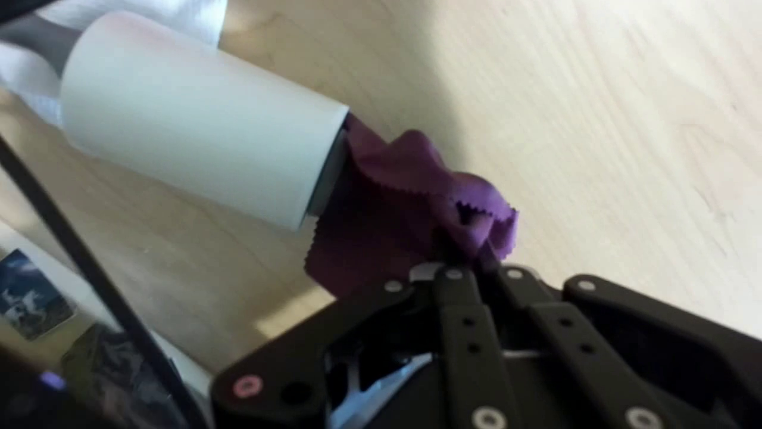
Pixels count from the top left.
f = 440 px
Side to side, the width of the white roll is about 6 cm.
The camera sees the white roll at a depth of 17 cm.
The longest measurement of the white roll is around 11 cm.
